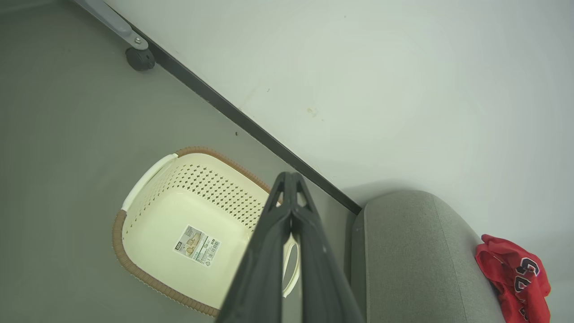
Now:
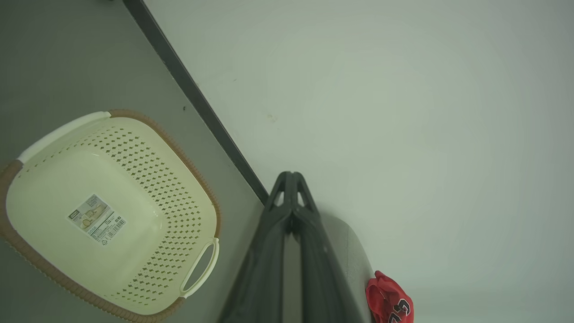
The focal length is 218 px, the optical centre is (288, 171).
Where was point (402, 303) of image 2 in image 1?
[526, 262]
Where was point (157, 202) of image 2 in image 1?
[239, 220]
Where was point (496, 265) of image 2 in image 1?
out of view
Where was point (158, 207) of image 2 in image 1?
[241, 223]
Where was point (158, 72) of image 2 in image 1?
[205, 111]
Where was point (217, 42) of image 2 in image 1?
[242, 64]
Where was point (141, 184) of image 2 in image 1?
[222, 207]
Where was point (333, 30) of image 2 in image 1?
out of view
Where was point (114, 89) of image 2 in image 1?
[178, 137]
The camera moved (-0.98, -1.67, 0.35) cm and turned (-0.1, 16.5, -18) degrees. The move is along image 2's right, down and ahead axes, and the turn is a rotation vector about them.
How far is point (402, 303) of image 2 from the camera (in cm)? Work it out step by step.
Same point in image 1: (526, 262)
Lens distortion: too large to triangulate
Depth by eye ≈ 59.2 cm
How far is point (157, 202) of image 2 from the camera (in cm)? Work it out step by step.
Same point in image 1: (239, 220)
Lens distortion: small
Without the rotation = (239, 220) rotated by (0.1, -16.5, 18) degrees = (152, 195)
Parallax in y = 195 − 202 = -7 px, too small to triangulate
Depth by eye ≈ 47.3 cm
